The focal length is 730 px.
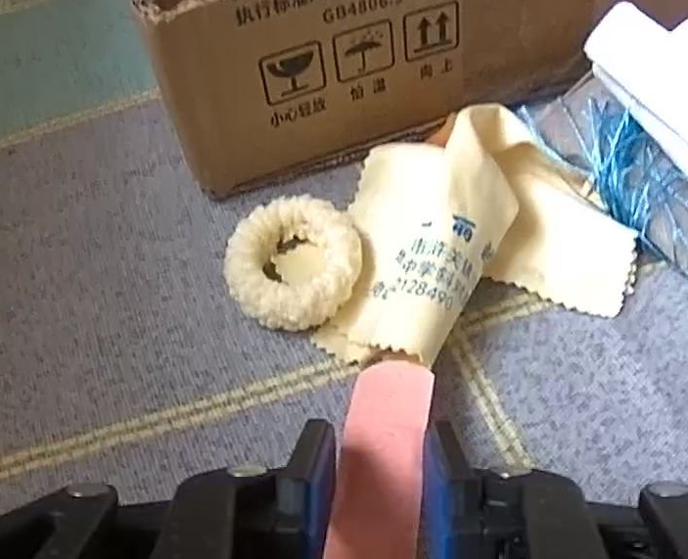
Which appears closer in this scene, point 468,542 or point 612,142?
point 468,542

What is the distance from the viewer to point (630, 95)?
206 millimetres

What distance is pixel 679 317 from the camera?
0.673ft

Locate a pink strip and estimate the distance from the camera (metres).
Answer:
(381, 489), 0.151 metres

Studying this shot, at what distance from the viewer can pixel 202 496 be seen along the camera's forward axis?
0.093m

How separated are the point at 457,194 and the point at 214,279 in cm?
8.3

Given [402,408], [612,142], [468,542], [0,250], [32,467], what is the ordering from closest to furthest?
[468,542] → [402,408] → [32,467] → [612,142] → [0,250]

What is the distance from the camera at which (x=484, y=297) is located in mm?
218

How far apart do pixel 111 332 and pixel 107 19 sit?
0.646 ft

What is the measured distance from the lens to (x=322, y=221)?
22.4 centimetres

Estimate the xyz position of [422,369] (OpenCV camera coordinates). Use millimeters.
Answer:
(18, 21, 171)

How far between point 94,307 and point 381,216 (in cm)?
9.8

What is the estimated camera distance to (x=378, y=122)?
251 millimetres

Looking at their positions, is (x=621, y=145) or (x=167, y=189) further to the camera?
(x=167, y=189)

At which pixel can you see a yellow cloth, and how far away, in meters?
[439, 235], 0.194 meters

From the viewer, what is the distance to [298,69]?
0.221 metres

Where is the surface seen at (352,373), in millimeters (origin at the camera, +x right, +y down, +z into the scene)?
(2, 27, 205)

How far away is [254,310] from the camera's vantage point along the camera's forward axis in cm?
21.1

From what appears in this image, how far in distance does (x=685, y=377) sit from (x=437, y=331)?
0.247 ft
